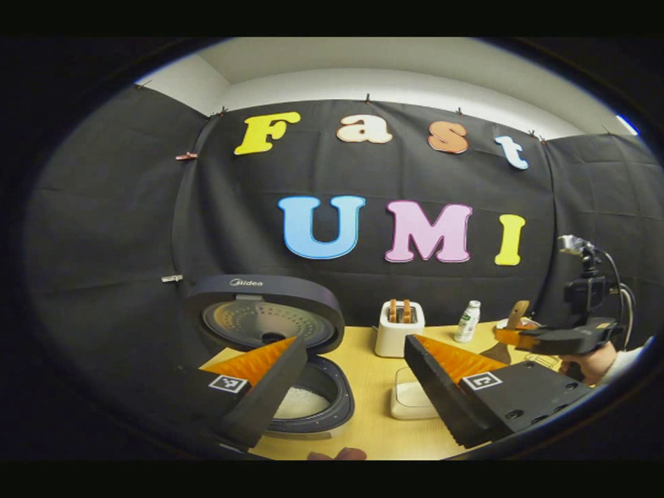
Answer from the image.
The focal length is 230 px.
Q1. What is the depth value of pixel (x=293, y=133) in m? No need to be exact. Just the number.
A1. 0.83

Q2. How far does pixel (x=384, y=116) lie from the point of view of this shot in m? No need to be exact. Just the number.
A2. 0.79

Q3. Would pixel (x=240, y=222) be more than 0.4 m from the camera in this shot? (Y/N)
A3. Y

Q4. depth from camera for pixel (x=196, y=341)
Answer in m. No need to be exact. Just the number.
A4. 0.95

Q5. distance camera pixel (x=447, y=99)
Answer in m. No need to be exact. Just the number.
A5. 0.76

